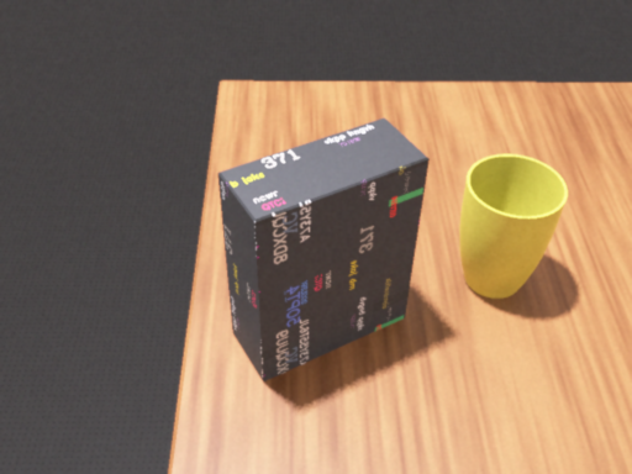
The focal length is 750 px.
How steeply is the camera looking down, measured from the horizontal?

~44°

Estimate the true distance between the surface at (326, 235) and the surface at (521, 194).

~13.8 centimetres

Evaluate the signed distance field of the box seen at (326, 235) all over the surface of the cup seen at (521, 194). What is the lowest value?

~3.6 centimetres

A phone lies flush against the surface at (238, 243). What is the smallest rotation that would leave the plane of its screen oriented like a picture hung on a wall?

~0°

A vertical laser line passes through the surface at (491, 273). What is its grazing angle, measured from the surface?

~10°

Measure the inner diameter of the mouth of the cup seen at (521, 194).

~4.7 centimetres

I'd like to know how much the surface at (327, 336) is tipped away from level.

~90°

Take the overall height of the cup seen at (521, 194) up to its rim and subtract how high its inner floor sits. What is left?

~6.2 centimetres

